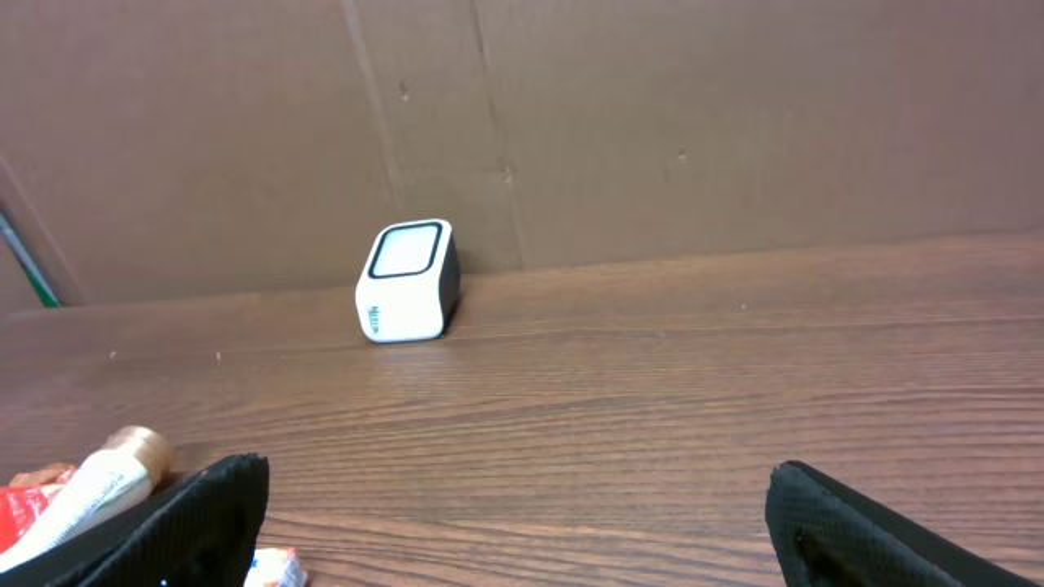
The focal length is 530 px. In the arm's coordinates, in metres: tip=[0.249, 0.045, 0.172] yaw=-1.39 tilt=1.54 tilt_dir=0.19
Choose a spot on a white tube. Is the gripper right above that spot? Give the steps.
White tube: at (118, 475)
Going straight down, the gripper lands: below the image
Error right in the image ≈ -0.305 m
Error up in the image ≈ 0.191 m
Image right, in the arm's axes = (cos(yaw), sin(yaw)) = (cos(-1.39), sin(-1.39)) = (0.180, -0.984)
Image up, in the arm's axes = (-sin(yaw), cos(yaw)) = (0.984, 0.180)
Move = error right × image right + error up × image up = -0.305 × (0.180, -0.984) + 0.191 × (0.984, 0.180) = (0.133, 0.335) m
New position = tip + move = (0.249, 0.045) + (0.133, 0.335) = (0.382, 0.380) m
Distance to move = √(0.133² + 0.335²) = 0.360 m
Lined up (within 0.02 m)? 0.360 ≥ 0.02, so no
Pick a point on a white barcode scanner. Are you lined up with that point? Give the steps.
White barcode scanner: at (408, 291)
Going straight down, the gripper lands: below the image
Error right in the image ≈ -0.137 m
Error up in the image ≈ 0.393 m
Image right, in the arm's axes = (cos(yaw), sin(yaw)) = (cos(-1.39), sin(-1.39)) = (0.180, -0.984)
Image up, in the arm's axes = (-sin(yaw), cos(yaw)) = (0.984, 0.180)
Move = error right × image right + error up × image up = -0.137 × (0.180, -0.984) + 0.393 × (0.984, 0.180) = (0.362, 0.206) m
New position = tip + move = (0.249, 0.045) + (0.362, 0.206) = (0.611, 0.251) m
Distance to move = √(0.362² + 0.206²) = 0.417 m
Lined up (within 0.02 m)? 0.417 ≥ 0.02, so no
